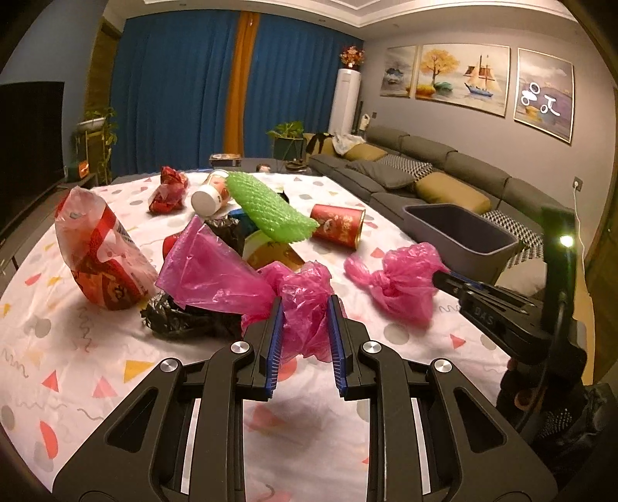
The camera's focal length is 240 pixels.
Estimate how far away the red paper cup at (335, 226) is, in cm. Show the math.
Real span ≈ 5.5 cm
Edge pixels: (332, 241), (339, 207)
Span in pixels = √((339 − 332)² + (241 − 207)²) = 35 px
Depth = focal length × real span / span in pixels = 240 × 5.5 / 35 = 37.7 cm
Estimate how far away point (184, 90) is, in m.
2.261
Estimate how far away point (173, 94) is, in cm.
222.6
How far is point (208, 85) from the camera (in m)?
2.360
